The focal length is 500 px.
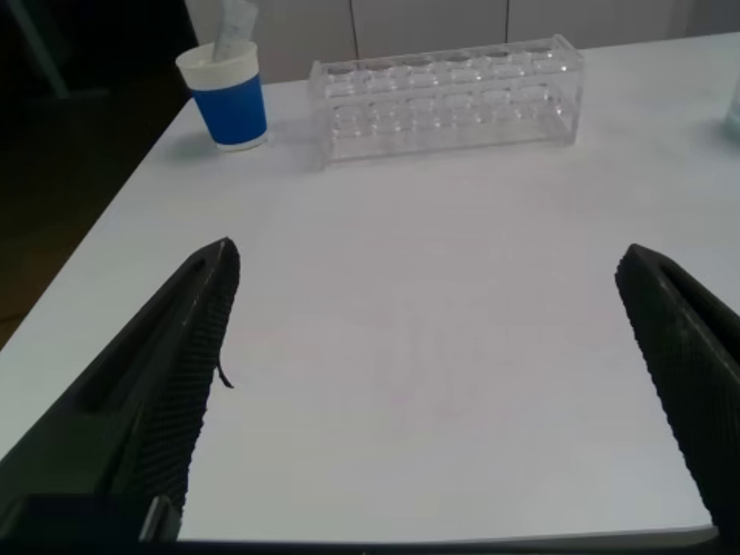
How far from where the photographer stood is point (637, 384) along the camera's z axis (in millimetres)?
256

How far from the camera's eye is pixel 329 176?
0.46 meters

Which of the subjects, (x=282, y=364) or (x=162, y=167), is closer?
(x=282, y=364)

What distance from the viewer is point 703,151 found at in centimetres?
41.6

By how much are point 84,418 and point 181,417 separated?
0.054 ft

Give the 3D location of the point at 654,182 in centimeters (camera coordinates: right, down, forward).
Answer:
(22.7, -7.6, 39.0)

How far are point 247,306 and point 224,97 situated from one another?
0.800 ft

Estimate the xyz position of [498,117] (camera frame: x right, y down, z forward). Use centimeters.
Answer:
(11.8, -14.6, 45.3)

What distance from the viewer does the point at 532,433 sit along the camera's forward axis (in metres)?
0.24

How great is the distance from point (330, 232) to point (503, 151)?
0.18 metres

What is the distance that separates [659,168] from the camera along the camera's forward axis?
0.40m

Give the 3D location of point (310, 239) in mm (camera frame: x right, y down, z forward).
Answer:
(-46, -29, 390)

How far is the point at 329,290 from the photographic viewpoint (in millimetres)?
343

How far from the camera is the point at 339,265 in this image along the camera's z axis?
1.183 ft

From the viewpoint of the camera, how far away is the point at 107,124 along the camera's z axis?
2719mm

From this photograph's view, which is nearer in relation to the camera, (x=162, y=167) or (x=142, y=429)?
(x=142, y=429)

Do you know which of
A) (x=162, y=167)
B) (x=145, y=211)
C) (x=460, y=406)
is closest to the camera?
(x=460, y=406)

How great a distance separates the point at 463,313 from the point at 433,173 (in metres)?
0.17

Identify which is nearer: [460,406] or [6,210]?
[460,406]

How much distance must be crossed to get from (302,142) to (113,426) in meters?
0.48

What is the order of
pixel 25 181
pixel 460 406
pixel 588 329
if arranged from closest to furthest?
1. pixel 460 406
2. pixel 588 329
3. pixel 25 181

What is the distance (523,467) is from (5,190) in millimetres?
2723

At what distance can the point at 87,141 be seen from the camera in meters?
2.59
